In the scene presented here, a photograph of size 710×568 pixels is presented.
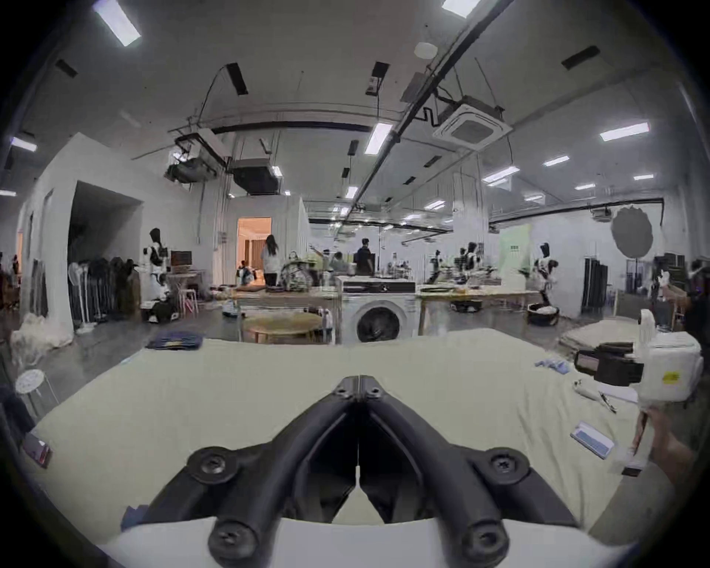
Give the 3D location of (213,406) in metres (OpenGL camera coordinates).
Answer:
(-0.400, -0.342, -0.440)

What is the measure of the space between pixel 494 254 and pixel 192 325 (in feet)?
27.674

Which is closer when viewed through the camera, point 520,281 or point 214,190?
point 520,281

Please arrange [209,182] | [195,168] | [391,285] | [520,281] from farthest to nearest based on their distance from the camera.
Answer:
[209,182] → [195,168] → [520,281] → [391,285]

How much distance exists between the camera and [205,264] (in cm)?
488.7

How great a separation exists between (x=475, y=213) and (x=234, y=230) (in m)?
7.804

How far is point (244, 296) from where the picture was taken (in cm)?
144.4

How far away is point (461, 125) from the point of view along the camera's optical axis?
2.409 m

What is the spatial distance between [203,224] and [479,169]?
9.144 m

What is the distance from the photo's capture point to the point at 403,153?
6.726 m

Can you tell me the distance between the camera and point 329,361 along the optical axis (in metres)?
0.845

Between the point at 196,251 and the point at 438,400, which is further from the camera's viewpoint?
the point at 196,251

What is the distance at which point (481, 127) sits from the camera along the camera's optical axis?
7.576ft

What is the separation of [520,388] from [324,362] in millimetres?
766

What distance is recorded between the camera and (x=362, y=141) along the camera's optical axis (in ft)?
19.714

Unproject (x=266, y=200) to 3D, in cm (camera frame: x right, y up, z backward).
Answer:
(-270.9, 256.3, -577.6)

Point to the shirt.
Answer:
(131, 512)

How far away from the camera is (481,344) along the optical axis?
96.8cm
